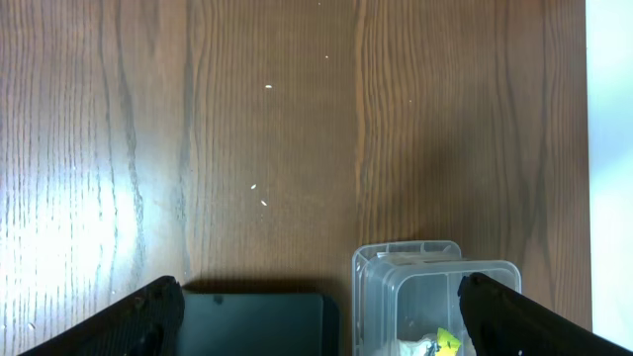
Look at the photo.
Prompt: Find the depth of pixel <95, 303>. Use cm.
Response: Around 32 cm.

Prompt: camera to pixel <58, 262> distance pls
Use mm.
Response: That's 317 mm.

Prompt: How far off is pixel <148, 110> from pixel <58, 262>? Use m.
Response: I'd say 0.18 m.

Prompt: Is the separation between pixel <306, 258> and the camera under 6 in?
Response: no

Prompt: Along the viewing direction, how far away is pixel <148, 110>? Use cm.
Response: Close to 34 cm.

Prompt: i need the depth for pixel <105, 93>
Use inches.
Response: Looks like 13 in.

